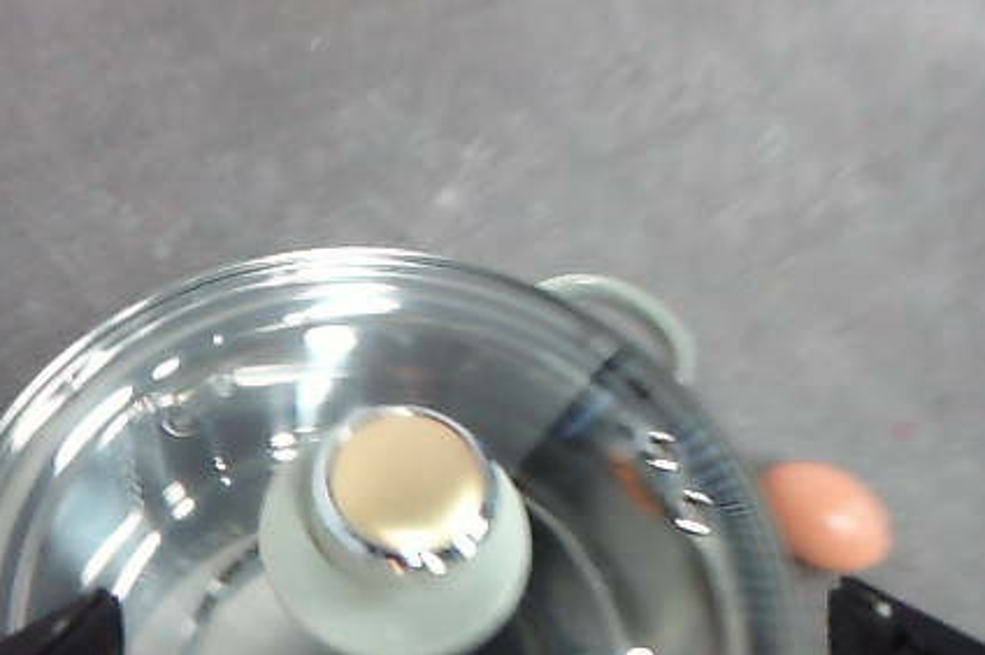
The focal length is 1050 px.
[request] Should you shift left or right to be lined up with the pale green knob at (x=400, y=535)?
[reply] left
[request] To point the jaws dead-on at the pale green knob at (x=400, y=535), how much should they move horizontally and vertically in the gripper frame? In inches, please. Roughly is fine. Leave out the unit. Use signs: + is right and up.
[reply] (-1, -2)
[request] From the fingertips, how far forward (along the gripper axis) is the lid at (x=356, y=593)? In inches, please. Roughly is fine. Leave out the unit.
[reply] 4
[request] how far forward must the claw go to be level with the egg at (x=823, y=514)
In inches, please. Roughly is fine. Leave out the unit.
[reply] 12
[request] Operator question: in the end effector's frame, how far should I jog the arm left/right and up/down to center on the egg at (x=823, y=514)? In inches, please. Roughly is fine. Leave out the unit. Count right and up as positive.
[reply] (6, -5)
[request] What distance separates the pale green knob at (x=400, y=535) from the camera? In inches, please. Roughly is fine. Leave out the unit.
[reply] 10
